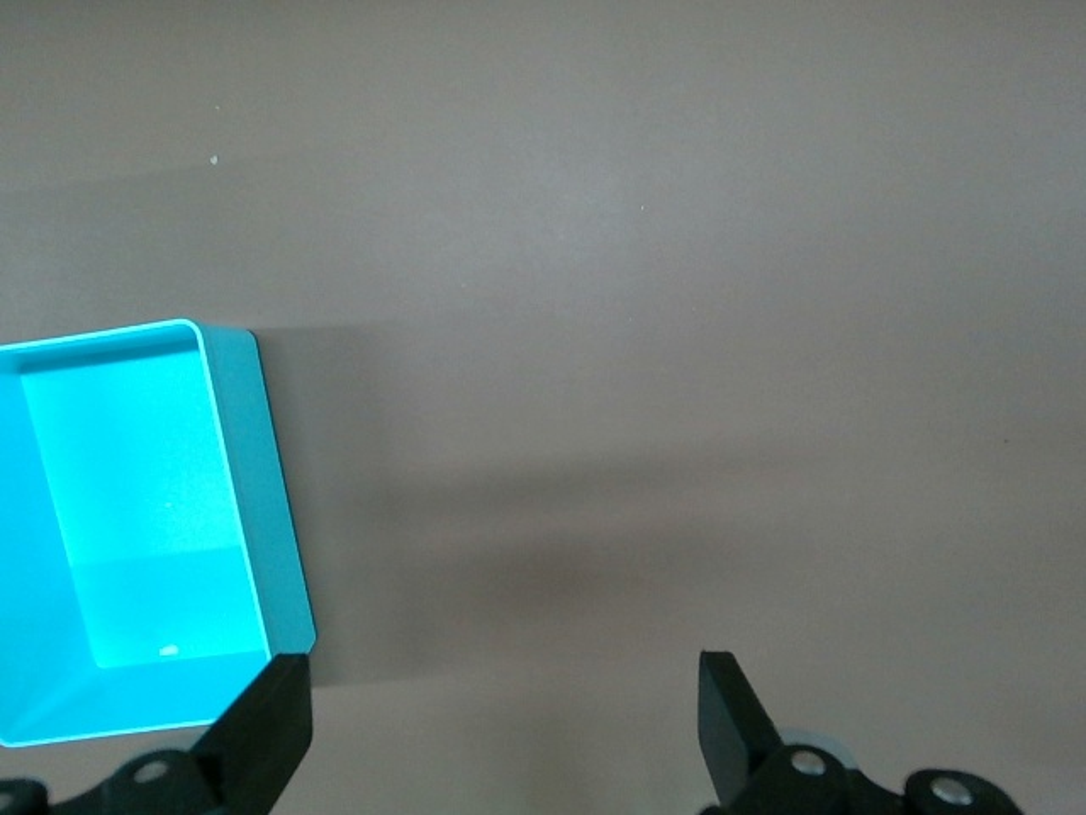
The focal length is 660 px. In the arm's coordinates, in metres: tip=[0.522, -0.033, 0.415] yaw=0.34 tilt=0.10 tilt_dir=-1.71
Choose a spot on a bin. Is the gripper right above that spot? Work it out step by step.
Bin: pixel (257, 493)
Going straight down, the gripper lands at: (559, 399)
Offset right in the picture ≈ -0.246 m
Offset up in the picture ≈ -0.064 m
Picture right, in the arm's axes = (cos(yaw), sin(yaw)) = (cos(0.34), sin(0.34)) = (0.943, 0.333)
Picture up, in the arm's axes = (-sin(yaw), cos(yaw)) = (-0.333, 0.943)
Move = offset right × picture right + offset up × picture up = -0.246 × (0.943, 0.333) + (-0.064) × (-0.333, 0.943) = (-0.211, -0.142) m
Goal = tip + move = (0.522, -0.033) + (-0.211, -0.142) = (0.311, -0.175) m
Distance to move = √((-0.211)² + (-0.142)²) = 0.254 m
Lined up (within 0.02 m)? 0.254 ≥ 0.02, so no
